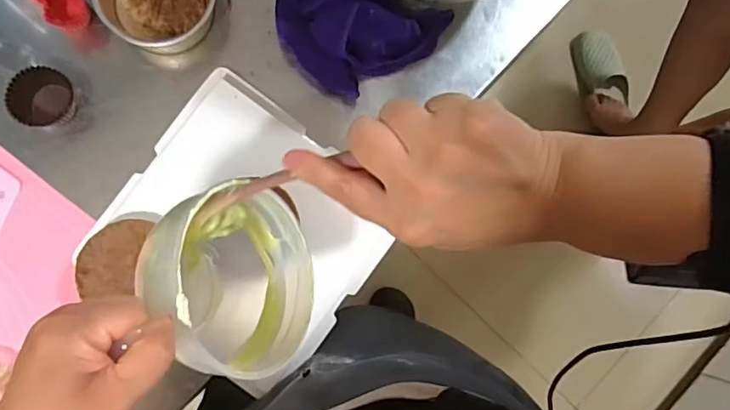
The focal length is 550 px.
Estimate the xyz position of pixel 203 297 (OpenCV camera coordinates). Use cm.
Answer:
(-12.1, 6.9, 40.3)

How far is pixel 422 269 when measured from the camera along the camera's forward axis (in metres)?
1.41

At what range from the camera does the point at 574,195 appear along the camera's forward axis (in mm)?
261

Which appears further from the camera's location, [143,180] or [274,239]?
[143,180]

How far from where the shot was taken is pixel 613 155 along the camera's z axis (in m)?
0.26

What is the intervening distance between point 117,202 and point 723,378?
56.06 inches

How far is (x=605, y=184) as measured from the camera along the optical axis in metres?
0.25

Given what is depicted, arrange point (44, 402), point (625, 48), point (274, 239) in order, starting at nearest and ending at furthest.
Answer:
1. point (44, 402)
2. point (274, 239)
3. point (625, 48)

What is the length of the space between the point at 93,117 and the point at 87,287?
174mm

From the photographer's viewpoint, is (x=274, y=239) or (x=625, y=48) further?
(x=625, y=48)

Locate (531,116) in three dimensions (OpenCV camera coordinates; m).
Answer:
(0.465, -0.248, 1.562)

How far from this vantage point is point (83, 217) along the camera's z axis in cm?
52.8

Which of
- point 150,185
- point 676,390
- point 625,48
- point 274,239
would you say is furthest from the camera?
point 625,48

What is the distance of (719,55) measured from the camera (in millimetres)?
1131

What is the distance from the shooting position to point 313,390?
0.45 metres

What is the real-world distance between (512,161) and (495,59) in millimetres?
359

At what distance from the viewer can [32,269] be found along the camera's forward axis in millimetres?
519

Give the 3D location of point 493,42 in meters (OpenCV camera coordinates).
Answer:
(0.134, -0.170, 0.588)

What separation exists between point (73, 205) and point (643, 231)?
496 millimetres

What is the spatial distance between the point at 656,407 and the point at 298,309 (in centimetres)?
139.0

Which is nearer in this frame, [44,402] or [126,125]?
[44,402]

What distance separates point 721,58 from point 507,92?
0.54 m

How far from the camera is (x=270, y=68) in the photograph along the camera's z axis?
1.834ft
